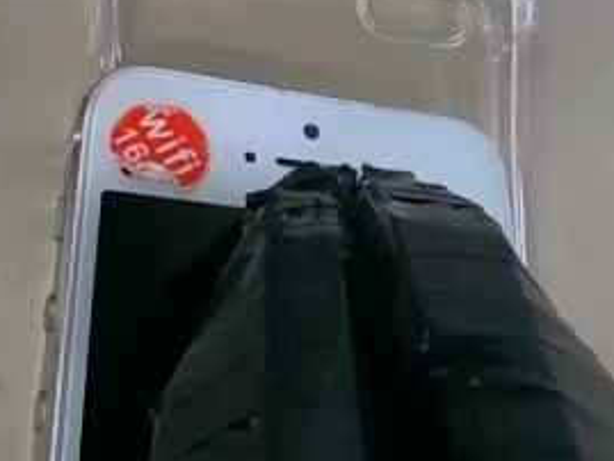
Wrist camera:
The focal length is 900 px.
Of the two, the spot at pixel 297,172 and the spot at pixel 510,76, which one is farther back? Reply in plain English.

It would be the spot at pixel 510,76.

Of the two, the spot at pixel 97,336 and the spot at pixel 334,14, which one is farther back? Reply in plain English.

It would be the spot at pixel 334,14.

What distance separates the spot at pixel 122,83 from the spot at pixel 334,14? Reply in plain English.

Roughly 3.3 centimeters.

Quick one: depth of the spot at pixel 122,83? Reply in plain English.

The depth is 9.9 centimeters.

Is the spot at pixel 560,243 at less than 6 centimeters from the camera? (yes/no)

no

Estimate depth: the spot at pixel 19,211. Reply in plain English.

10.1 centimeters or so.

